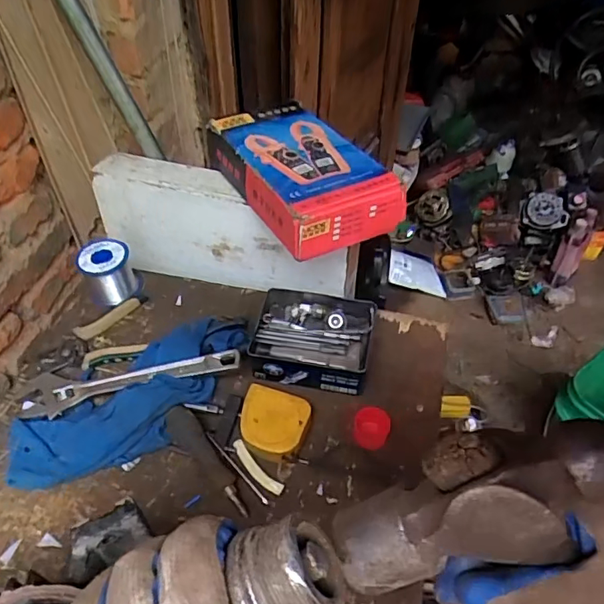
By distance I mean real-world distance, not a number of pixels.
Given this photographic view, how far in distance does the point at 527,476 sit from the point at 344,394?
1.176 ft

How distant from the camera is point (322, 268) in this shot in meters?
0.65

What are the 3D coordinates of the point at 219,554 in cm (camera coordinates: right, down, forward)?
(-3.3, 10.0, 20.6)

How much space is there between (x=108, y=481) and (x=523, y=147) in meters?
1.16

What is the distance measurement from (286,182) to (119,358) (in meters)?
0.27

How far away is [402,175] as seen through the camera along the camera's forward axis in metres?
1.23

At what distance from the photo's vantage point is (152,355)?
1.871ft

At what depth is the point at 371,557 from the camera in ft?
0.76

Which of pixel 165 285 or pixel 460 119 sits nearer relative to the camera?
pixel 165 285

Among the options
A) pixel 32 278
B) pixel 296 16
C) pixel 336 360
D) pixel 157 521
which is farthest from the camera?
pixel 32 278

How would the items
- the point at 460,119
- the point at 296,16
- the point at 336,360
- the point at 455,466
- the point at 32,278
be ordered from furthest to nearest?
the point at 460,119
the point at 32,278
the point at 296,16
the point at 336,360
the point at 455,466

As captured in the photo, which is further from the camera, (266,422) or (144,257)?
(144,257)

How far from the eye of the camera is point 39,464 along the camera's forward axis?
1.589 ft

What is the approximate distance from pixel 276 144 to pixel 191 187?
4.58 inches

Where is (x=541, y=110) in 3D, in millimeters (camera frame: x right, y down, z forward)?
(555, -444, 1212)

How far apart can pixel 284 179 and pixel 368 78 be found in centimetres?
39.9

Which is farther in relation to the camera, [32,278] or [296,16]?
[32,278]

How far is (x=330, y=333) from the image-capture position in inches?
22.50

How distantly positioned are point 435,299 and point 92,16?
105.1 cm

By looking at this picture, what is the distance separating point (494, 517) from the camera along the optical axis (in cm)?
20.8

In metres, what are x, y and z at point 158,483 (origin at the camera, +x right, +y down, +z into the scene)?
(-0.140, 0.176, 0.503)

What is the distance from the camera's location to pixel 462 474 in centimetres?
21.3

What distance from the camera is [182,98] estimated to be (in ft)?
2.38
